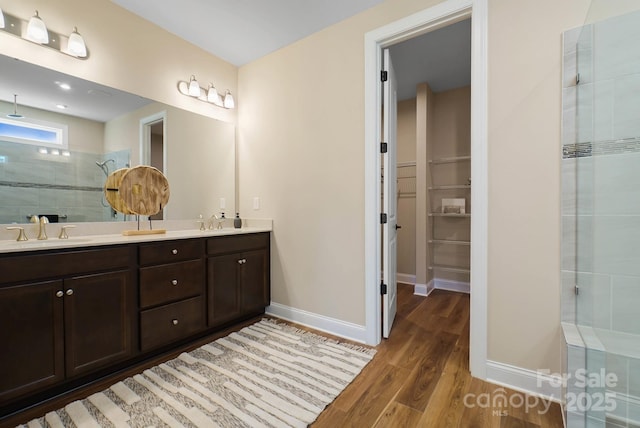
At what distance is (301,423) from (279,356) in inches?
25.7

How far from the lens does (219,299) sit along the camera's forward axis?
7.57 feet

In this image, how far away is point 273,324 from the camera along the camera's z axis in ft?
8.36

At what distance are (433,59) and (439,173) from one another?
146 cm

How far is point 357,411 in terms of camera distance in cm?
145

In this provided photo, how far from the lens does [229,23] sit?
2.33 m

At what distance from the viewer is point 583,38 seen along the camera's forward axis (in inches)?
55.8

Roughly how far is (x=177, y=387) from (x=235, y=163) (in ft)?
6.96

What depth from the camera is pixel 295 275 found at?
2.63 m

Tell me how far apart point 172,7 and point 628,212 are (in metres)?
3.18

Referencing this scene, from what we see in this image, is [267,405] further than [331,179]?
No

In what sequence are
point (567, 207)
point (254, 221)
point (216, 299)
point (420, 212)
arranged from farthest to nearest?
point (420, 212) → point (254, 221) → point (216, 299) → point (567, 207)

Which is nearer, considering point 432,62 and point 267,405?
point 267,405

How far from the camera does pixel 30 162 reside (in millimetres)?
1793

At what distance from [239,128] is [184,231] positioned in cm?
129

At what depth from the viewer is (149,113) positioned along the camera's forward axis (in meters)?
2.36

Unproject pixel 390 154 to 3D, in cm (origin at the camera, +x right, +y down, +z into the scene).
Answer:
(58, -49, 224)

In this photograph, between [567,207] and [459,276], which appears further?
[459,276]

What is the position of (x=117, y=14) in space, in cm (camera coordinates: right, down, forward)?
(-158, -156, 214)

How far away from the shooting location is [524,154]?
160cm

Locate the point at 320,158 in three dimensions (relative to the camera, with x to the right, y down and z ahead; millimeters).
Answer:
(4, -494, 2443)

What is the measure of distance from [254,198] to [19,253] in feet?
5.86

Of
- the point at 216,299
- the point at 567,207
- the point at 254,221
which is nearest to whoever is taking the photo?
the point at 567,207
